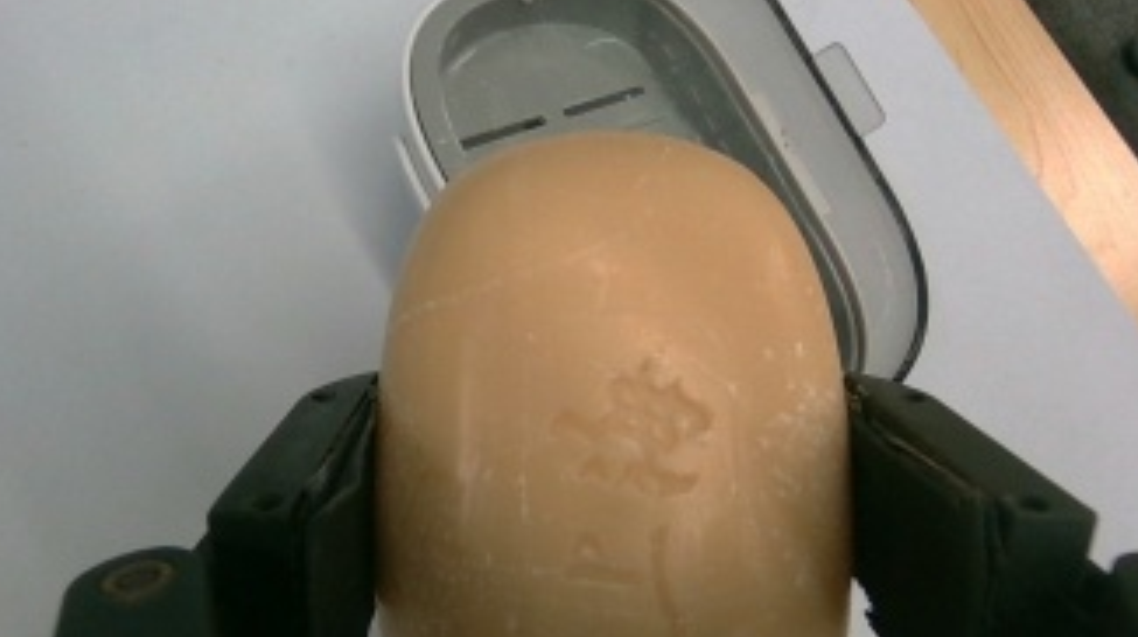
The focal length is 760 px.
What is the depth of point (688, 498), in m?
0.075
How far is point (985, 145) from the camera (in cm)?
23.5
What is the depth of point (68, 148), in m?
0.191
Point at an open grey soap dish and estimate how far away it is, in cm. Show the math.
Pixel: (828, 176)
Edge pixels: (417, 21), (898, 205)
Size in the image = √((898 - 417)² + (205 - 21)²) = 515 px
Real size ≈ 10.5 cm
Distance = focal length × real size / size in the image = 760 × 10.5 / 515 = 15.5 cm
